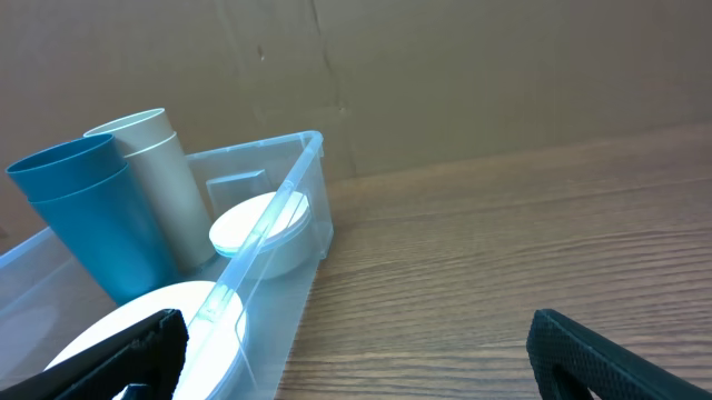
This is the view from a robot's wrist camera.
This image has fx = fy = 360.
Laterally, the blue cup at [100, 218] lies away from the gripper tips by 25 cm left.
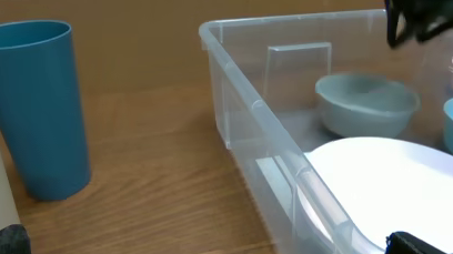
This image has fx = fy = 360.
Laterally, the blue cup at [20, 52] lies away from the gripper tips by 15 cm left.
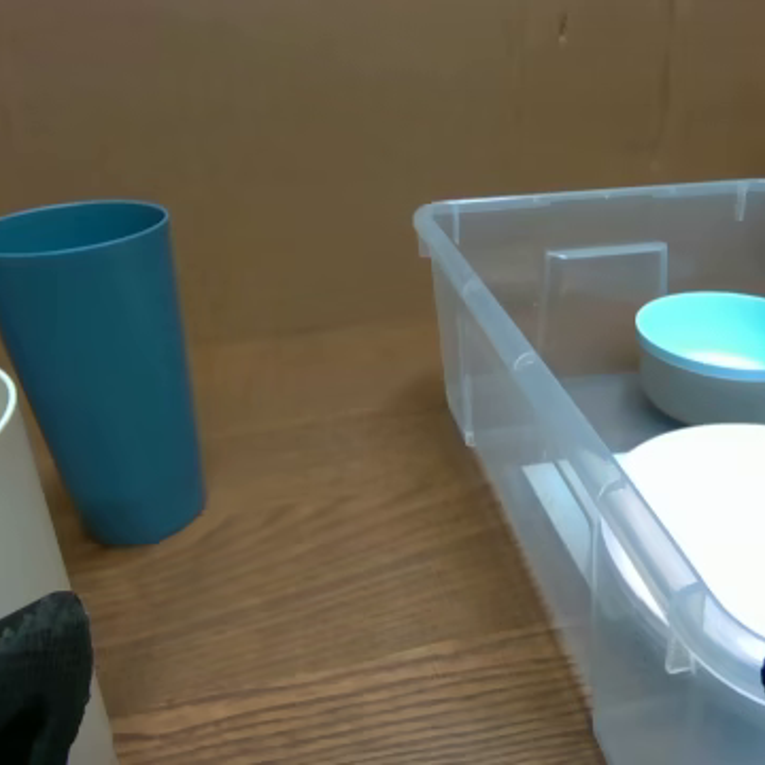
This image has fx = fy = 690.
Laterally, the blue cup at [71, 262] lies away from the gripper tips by 15 cm left.
